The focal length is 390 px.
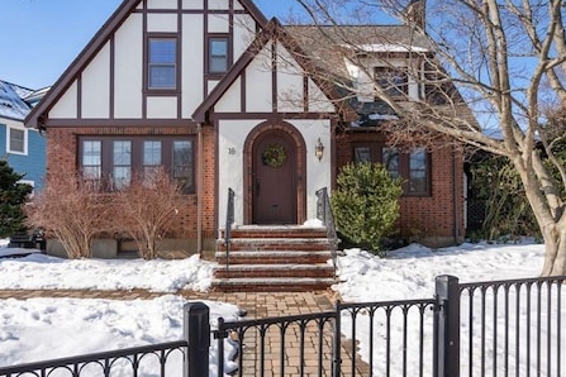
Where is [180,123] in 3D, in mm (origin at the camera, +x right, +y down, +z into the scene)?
(-3129, -1970, 11853)

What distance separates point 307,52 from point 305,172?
3.20 meters

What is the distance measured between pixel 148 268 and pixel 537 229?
11847 mm

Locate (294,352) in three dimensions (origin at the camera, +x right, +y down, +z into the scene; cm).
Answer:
(13, 190, 448)

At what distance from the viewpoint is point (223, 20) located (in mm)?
12426

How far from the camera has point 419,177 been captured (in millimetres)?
12703

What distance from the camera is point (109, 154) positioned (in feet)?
38.7

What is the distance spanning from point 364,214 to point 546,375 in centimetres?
641

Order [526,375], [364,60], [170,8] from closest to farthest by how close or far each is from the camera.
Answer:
[526,375] → [364,60] → [170,8]

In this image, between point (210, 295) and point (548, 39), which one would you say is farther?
point (210, 295)

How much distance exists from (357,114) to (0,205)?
10496 millimetres

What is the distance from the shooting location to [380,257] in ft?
33.8

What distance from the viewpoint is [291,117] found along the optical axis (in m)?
11.0

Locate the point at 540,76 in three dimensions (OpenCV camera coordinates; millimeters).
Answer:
(3764, -1638, 6018)

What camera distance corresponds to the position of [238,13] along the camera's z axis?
12.5 metres

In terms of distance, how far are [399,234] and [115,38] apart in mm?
10630

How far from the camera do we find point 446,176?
1256cm

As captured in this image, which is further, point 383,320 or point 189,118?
point 189,118

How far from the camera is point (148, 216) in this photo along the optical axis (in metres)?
10.2

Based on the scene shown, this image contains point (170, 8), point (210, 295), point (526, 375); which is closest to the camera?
point (526, 375)

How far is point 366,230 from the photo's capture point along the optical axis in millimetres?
10184

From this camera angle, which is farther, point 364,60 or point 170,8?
point 170,8

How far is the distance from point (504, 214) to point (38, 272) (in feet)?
44.3
